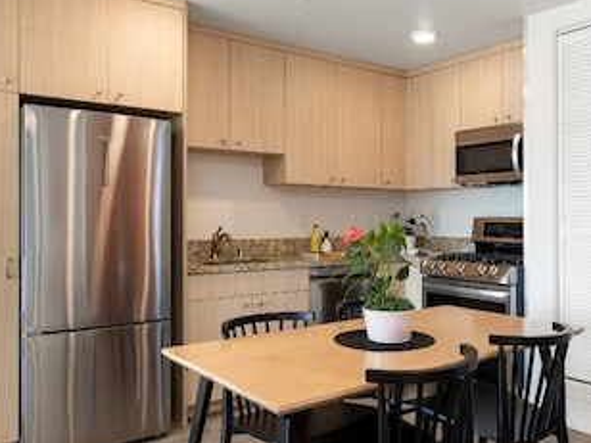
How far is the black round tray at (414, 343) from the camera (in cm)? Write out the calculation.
Edges: (334, 338), (434, 343)
Physical size ≈ 37.4 cm
Apparent size = √((434 - 334)² + (343 - 338)²) = 100 px
Focal length ≈ 580 px
Depth = focal length × physical size / apparent size = 580 × 37.4 / 100 = 216.9 cm
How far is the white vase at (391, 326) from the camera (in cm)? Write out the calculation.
Edges: (364, 326), (413, 326)
Physical size ≈ 17.8 cm
Apparent size = 413 - 364 = 49 px
Depth = focal length × physical size / apparent size = 580 × 17.8 / 49 = 210.7 cm
